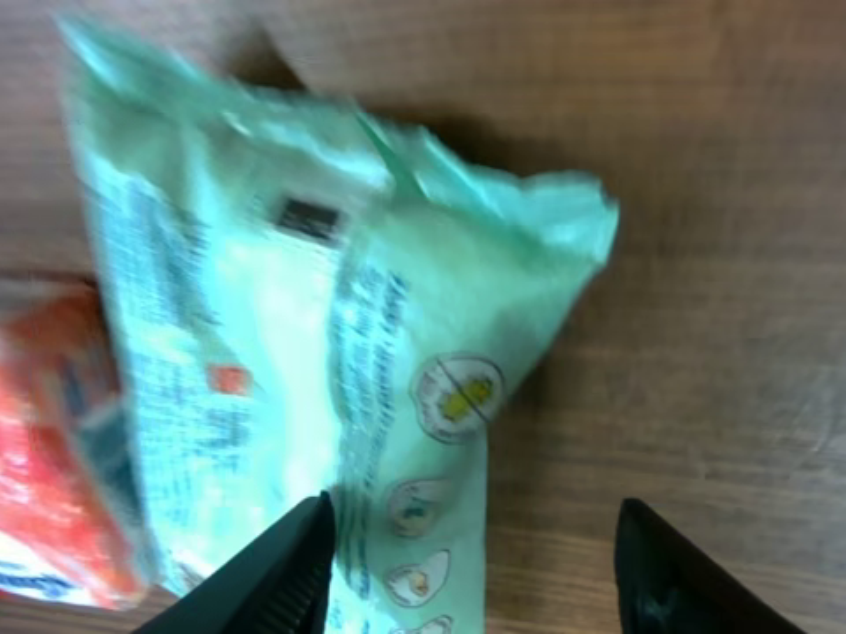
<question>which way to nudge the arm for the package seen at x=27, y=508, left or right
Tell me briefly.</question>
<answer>Left, I think.</answer>
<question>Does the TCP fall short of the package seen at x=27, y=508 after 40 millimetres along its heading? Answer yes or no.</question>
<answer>no</answer>
